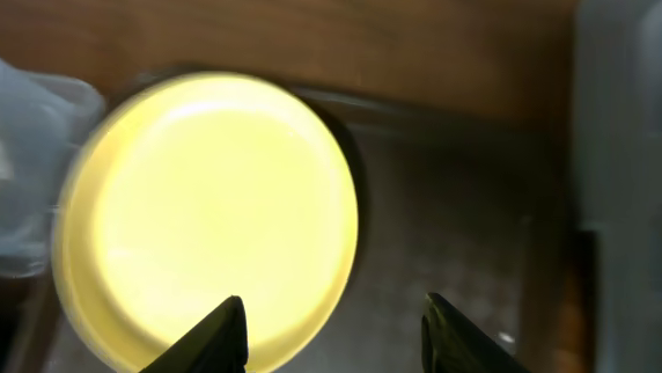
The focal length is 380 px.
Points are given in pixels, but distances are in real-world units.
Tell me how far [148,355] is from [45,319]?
82 millimetres

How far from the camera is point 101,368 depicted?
231 mm

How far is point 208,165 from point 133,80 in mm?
93

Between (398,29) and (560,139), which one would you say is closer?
(560,139)

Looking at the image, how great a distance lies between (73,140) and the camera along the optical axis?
26.5 centimetres

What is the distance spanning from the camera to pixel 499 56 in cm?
24.4

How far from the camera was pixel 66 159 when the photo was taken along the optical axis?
263 mm

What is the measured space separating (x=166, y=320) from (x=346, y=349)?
113mm

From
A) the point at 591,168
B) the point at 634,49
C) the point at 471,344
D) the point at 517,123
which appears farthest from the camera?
the point at 517,123

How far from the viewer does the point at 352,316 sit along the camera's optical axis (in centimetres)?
22.1

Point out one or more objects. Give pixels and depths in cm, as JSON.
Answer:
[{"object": "yellow plate", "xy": [201, 204], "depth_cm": 24.4}]

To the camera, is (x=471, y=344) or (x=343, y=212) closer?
(x=471, y=344)

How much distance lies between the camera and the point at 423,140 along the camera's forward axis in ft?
0.782

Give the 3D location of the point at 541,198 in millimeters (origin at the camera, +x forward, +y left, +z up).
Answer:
(222, -124, -7)

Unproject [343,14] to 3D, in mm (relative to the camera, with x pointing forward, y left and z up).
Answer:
(263, -9, 120)

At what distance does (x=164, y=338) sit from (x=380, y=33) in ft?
0.794

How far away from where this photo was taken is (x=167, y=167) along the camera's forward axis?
0.251m

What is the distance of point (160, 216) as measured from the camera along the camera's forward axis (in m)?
0.245
